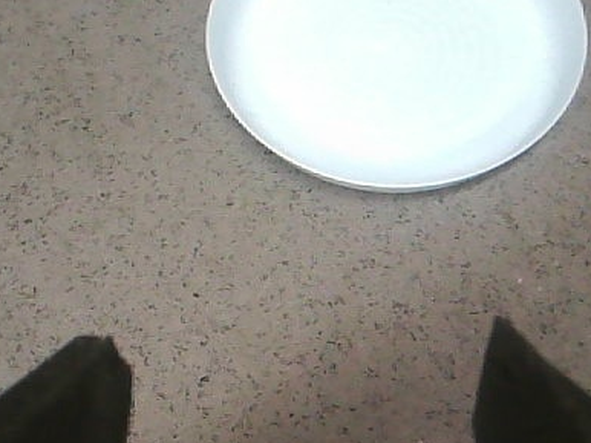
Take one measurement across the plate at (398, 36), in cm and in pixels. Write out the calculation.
Actual size ≈ 18.3 cm
Edges: (207, 41), (587, 41)
Size in pixels = 587 − 207 = 380 px
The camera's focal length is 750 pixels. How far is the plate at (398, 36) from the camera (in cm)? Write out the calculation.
Depth = focal length × actual size / size in pixels = 750 × 18.3 / 380 = 36.1 cm
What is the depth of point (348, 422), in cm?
29.9
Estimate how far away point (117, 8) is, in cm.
40.5
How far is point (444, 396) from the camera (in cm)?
30.3
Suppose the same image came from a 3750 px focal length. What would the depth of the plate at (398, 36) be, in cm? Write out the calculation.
Depth = focal length × actual size / size in pixels = 3750 × 18.3 / 380 = 180.6 cm
